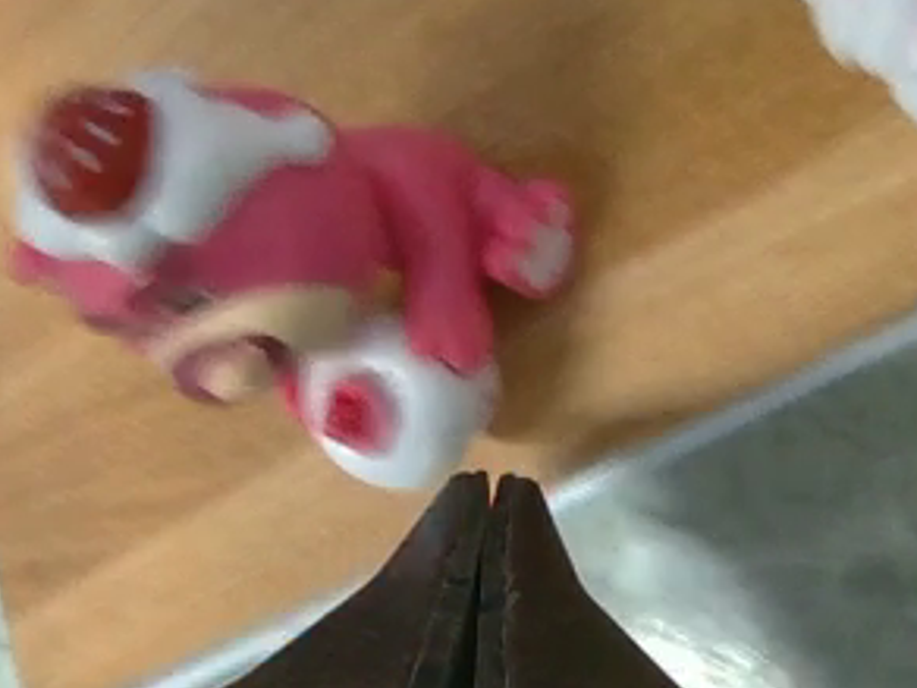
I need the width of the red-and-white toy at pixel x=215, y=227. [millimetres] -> 33 mm.
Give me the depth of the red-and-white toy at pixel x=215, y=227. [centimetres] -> 12.0 cm.
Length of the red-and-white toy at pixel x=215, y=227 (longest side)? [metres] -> 0.054 m.
